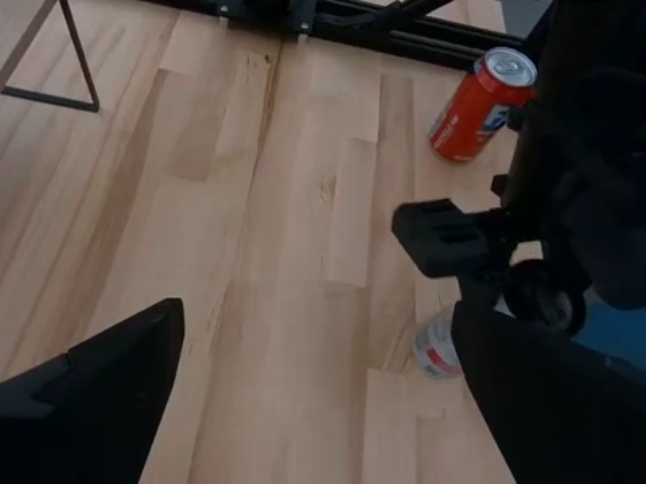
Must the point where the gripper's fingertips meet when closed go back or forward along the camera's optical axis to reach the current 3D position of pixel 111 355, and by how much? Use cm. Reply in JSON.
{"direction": "back", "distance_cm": 4.1}

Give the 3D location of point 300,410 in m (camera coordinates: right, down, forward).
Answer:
(-0.020, 0.146, 0.374)

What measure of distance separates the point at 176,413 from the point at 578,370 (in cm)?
34.3

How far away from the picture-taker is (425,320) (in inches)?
17.38

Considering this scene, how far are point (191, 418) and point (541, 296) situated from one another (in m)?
0.278

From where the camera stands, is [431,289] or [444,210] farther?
[431,289]

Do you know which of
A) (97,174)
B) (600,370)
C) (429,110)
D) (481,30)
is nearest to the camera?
(600,370)

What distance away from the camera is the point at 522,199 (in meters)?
0.256

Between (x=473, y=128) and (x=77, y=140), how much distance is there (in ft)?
1.412

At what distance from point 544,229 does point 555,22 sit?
10.6 cm

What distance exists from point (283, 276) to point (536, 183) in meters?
0.247

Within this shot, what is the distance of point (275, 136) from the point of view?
50.8 centimetres

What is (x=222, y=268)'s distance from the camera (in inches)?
16.44

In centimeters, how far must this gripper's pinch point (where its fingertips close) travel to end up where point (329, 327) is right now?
31.1

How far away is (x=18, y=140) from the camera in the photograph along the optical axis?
0.430 m

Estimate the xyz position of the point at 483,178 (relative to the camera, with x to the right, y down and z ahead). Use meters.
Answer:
(0.193, -0.077, 0.548)

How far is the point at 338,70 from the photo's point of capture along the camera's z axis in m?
0.582

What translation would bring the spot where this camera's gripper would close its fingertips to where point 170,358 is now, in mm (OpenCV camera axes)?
(-33, 5, -17)

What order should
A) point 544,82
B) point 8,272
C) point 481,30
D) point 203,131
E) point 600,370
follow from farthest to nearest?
point 481,30
point 203,131
point 8,272
point 544,82
point 600,370

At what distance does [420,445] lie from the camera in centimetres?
38.4

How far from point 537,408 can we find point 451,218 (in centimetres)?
18.2

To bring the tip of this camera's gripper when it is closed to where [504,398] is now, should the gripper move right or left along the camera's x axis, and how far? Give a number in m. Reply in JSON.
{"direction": "right", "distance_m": 0.036}

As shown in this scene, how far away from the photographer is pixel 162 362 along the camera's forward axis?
88 millimetres

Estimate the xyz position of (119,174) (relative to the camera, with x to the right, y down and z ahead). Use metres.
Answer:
(-0.214, -0.071, 0.439)

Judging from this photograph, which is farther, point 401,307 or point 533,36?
point 533,36

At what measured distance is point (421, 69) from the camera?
2.034 feet

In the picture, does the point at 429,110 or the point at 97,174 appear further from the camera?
the point at 429,110
